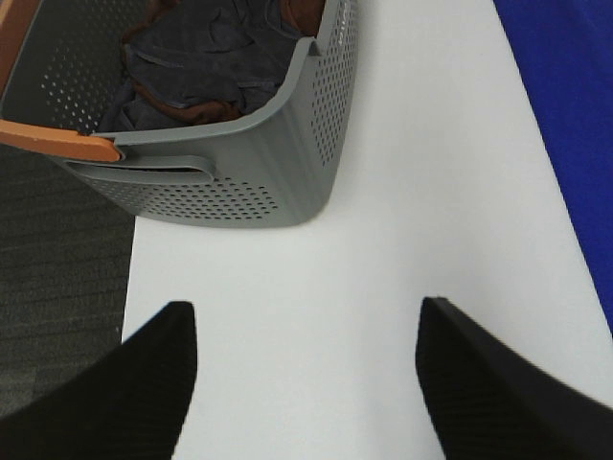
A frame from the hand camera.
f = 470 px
(1) What's the camera depth reading for point x=121, y=106, in mm? No need to be exact. Spell it out.
Solution: Four hundred eighty-eight millimetres
(2) How far does the camera sit from point x=111, y=174, in mm? No need to be exact. Spell it out.
Solution: Three hundred seventy-one millimetres
(3) How far into the scene is point x=306, y=401, counting from the camera, in mm? No need to be exact. Spell it out.
Solution: Three hundred ninety-three millimetres
(4) How far is point x=141, y=271 from where the picture was taken, in mm? No need to be exact. Spell it out.
Solution: Four hundred seventy-seven millimetres
(5) Estimate how far from the lens point x=73, y=387 is. Measure in mm. No need to be exact. Spell it out.
Solution: Seventy-eight millimetres
(6) What's the range from the camera to point x=549, y=319, in mm? No need to be exact. Spell it out.
Solution: Three hundred eighty-two millimetres
(7) Tell me the distance from the viewpoint to point x=449, y=80. Measure in mm. No need to be exact. Spell it out.
Solution: Four hundred ninety-eight millimetres
(8) From point x=121, y=106, how far is point x=141, y=271, in mm? No need to be exact. Spell it out.
Solution: One hundred seventy millimetres
